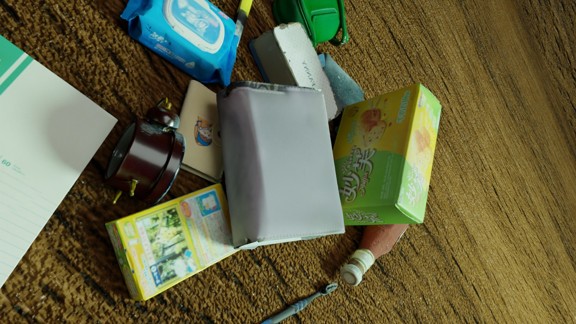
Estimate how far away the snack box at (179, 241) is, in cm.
46.7
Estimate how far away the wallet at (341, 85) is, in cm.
76.4
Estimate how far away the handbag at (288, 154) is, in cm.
52.6
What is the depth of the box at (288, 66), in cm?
65.4
